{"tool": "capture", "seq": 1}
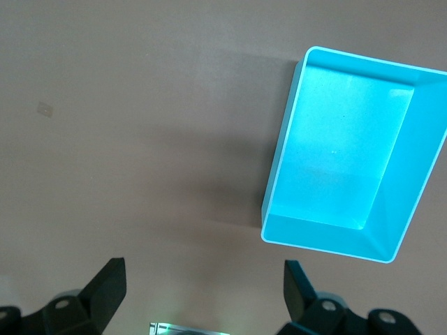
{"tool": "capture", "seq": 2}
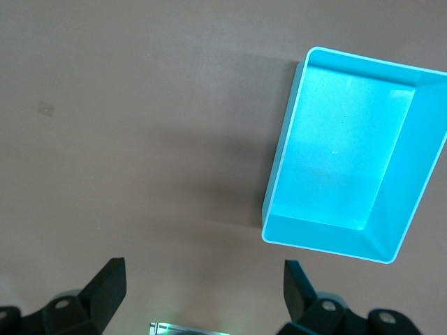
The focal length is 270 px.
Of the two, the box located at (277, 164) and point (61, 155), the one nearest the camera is the box located at (277, 164).
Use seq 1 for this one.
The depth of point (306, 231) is 523 mm.
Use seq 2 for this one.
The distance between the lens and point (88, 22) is 471 mm.
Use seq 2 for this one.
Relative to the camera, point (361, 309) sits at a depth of 619 mm.
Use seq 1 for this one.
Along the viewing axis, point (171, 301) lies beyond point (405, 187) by 162 mm.
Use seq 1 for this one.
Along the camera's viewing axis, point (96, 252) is 599 mm out.
